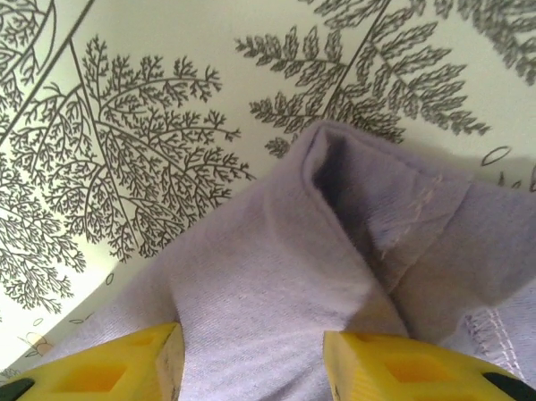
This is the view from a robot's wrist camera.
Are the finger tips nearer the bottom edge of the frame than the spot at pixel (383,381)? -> No.
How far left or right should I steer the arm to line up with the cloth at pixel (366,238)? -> The left/right gap between the gripper fingers and the cloth measures 2.4cm right.
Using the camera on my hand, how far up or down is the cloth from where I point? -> Viewed through the wrist-mounted camera, the cloth is displaced vertically from the gripper's boresight by 3.3cm up.
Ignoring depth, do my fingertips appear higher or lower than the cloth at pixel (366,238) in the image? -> The fingertips are lower in the image.
